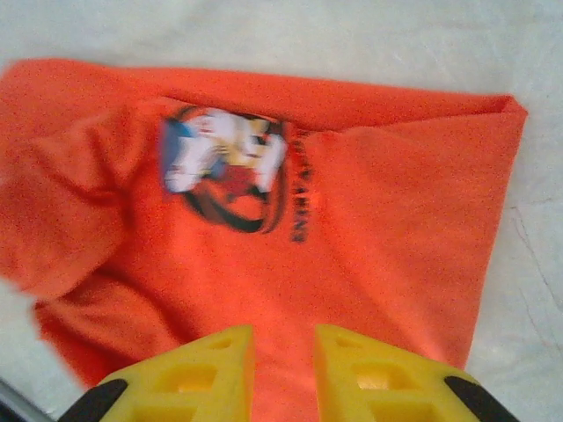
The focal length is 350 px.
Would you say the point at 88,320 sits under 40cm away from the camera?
yep

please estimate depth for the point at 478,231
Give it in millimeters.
The camera is separated from the point at 478,231 by 122mm.

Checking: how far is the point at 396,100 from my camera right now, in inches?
Seen from the camera, the point at 396,100 lies at a depth of 4.9in.

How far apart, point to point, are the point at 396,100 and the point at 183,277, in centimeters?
Going straight from the point at 396,100 to the point at 183,277 covers 12.7cm.

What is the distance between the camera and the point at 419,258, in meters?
The range from the camera to the point at 419,258 is 0.123m.

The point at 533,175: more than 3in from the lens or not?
yep

